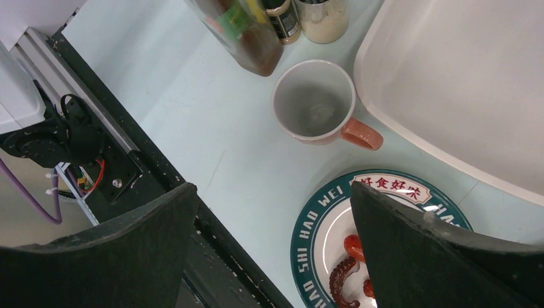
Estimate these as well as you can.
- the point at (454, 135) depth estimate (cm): 32
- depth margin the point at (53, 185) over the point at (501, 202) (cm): 16
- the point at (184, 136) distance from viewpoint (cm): 42
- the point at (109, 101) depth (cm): 47
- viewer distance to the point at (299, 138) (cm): 27
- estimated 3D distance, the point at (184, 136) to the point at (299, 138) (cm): 22
